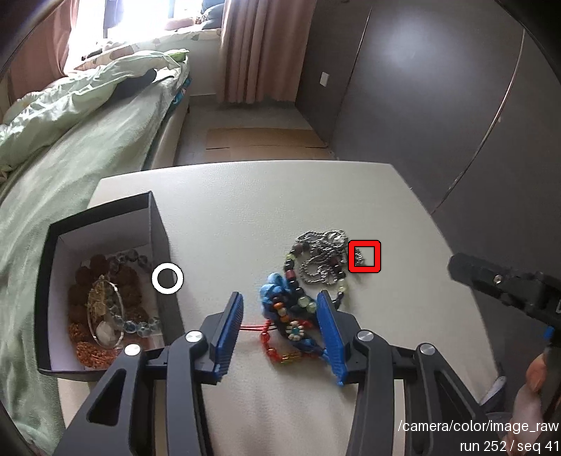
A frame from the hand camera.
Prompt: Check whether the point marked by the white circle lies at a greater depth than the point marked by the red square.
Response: Nope

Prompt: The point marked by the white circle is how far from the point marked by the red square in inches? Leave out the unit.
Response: 7

